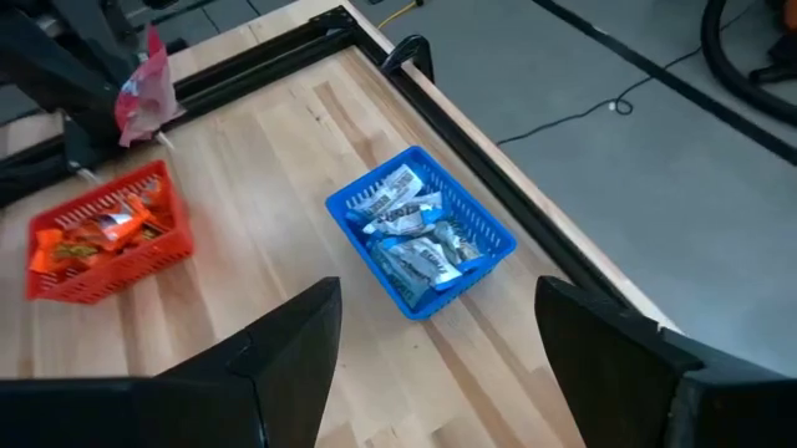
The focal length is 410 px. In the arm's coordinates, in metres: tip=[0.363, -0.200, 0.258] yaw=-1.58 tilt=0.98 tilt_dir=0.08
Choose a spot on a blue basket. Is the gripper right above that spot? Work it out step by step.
Blue basket: at (486, 232)
Spot straight below the gripper: (464, 433)
Gap right in the picture ≈ 0.033 m
Gap up in the picture ≈ 0.160 m
Picture right, in the arm's axes = (cos(yaw), sin(yaw)) = (cos(-1.58), sin(-1.58)) = (-0.009, -1.000)
Picture up, in the arm's axes = (-sin(yaw), cos(yaw)) = (1.000, -0.009)
Move = gap right × picture right + gap up × picture up = 0.033 × (-0.009, -1.000) + 0.160 × (1.000, -0.009) = (0.160, -0.034) m
Target = tip + move = (0.363, -0.200) + (0.160, -0.034) = (0.523, -0.234) m
Length of the move = √(0.160² + (-0.034)²) = 0.164 m
Lined up (within 0.02 m)? 0.164 ≥ 0.02, so no
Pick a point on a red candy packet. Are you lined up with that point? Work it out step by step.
Red candy packet: at (147, 106)
Spot straight below the gripper: (464, 433)
Gap right in the picture ≈ -0.165 m
Gap up in the picture ≈ 0.139 m
Picture right, in the arm's axes = (cos(yaw), sin(yaw)) = (cos(-1.58), sin(-1.58)) = (-0.009, -1.000)
Picture up, in the arm's axes = (-sin(yaw), cos(yaw)) = (1.000, -0.009)
Move = gap right × picture right + gap up × picture up = -0.165 × (-0.009, -1.000) + 0.139 × (1.000, -0.009) = (0.140, 0.164) m
Target = tip + move = (0.363, -0.200) + (0.140, 0.164) = (0.503, -0.036) m
Length of the move = √(0.140² + 0.164²) = 0.216 m
Lined up (within 0.02 m)? 0.216 ≥ 0.02, so no
